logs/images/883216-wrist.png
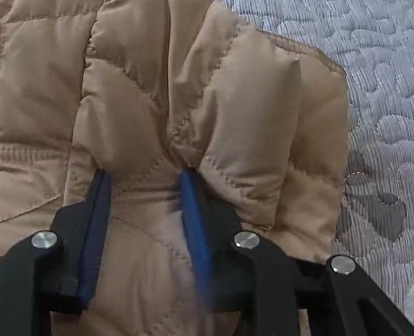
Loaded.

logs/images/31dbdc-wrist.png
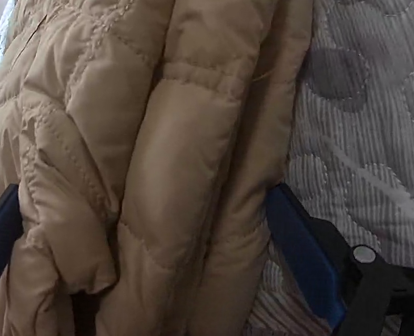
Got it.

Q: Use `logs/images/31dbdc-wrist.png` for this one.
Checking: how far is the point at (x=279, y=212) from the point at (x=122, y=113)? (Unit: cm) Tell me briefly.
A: My estimate is 6.2cm.
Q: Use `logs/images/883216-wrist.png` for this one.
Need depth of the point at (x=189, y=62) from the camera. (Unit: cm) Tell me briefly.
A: Roughly 10.9cm from the viewpoint.
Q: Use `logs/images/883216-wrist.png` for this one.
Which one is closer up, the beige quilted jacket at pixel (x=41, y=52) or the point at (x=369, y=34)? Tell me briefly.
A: The beige quilted jacket at pixel (x=41, y=52) is closer to the camera.
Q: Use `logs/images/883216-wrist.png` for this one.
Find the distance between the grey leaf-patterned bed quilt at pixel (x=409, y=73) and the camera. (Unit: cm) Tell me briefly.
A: The depth is 17.6cm.
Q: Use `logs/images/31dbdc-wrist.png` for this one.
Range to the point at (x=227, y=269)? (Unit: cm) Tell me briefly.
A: The point at (x=227, y=269) sits about 11.6cm away.
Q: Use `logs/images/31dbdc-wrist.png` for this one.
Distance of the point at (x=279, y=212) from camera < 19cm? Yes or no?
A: Yes
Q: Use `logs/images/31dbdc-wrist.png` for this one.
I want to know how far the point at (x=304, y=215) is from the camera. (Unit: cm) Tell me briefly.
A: 9.9cm.
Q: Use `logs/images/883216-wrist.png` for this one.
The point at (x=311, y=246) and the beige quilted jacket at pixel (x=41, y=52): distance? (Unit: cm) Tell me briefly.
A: I get 12.5cm.
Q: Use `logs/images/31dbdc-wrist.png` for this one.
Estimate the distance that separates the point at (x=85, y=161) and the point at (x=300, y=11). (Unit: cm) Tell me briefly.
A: Roughly 9.4cm in a straight line.
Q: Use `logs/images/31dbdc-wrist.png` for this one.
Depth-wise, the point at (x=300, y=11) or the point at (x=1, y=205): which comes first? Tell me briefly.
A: Going with the point at (x=1, y=205).
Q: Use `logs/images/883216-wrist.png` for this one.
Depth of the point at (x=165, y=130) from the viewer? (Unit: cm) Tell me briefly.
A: I'd estimate 11.6cm.
